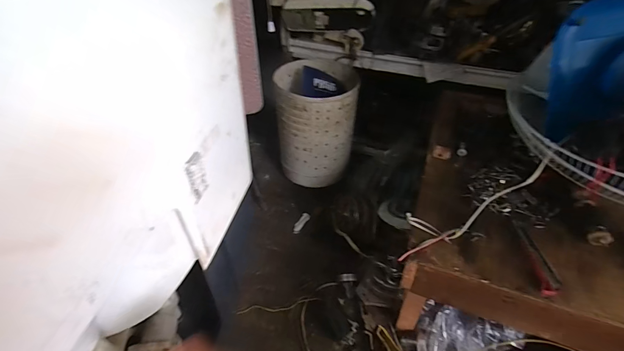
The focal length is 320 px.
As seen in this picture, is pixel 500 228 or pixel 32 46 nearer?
pixel 32 46

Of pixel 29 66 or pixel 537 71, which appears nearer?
pixel 29 66

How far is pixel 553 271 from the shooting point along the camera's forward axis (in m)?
0.503

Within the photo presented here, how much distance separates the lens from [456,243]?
567 millimetres

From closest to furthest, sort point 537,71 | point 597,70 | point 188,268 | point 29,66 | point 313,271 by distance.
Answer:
point 29,66
point 188,268
point 597,70
point 537,71
point 313,271

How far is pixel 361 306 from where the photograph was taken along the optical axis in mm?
796

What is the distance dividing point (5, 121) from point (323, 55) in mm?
939

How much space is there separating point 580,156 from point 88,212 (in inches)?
27.16

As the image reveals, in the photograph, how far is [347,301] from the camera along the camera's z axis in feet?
2.692

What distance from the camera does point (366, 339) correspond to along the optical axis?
0.761m

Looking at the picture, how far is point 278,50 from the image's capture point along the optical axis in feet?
3.476

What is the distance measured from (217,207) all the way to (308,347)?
0.443 m

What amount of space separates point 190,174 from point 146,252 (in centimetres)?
10.8

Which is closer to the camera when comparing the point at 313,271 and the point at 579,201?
the point at 579,201

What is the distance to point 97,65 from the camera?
9.66 inches

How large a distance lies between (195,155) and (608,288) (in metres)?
0.657

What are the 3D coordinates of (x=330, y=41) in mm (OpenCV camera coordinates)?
(62, -442, 1038)

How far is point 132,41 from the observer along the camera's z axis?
0.276 m

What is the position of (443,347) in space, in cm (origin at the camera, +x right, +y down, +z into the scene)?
(29.5, 38.6, 70.7)

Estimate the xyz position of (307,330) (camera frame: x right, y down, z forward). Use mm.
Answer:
(-10, 376, 768)

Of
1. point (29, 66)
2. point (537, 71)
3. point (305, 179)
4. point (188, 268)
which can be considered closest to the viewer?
point (29, 66)

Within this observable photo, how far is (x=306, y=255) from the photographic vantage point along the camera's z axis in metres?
0.946

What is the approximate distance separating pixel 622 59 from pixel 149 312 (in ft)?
2.750
